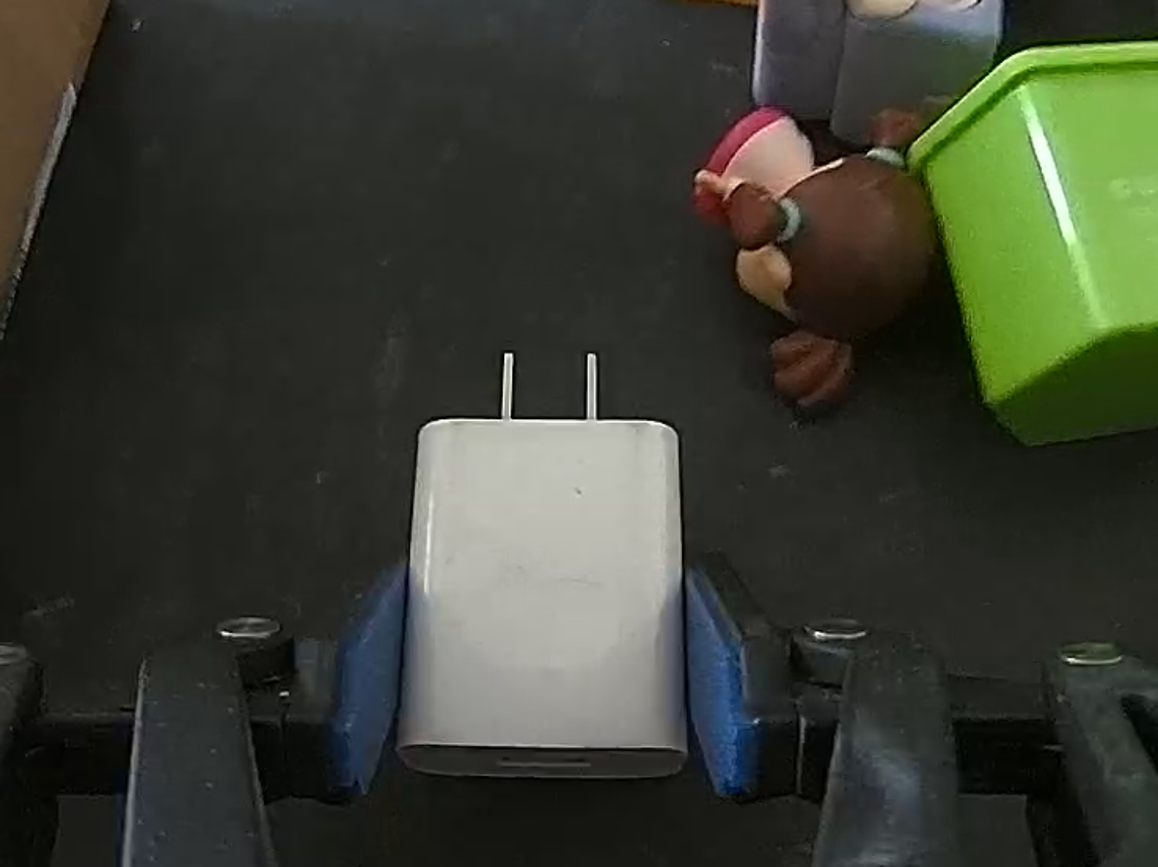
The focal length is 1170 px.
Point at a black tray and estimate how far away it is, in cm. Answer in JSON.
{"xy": [388, 128], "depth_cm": 23.8}
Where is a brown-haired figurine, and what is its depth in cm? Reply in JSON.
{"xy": [833, 242], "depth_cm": 18.5}
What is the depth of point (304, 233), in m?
0.225
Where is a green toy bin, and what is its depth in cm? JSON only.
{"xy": [1113, 305], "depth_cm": 15.2}
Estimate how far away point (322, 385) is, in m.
0.205
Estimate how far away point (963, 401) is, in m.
0.191
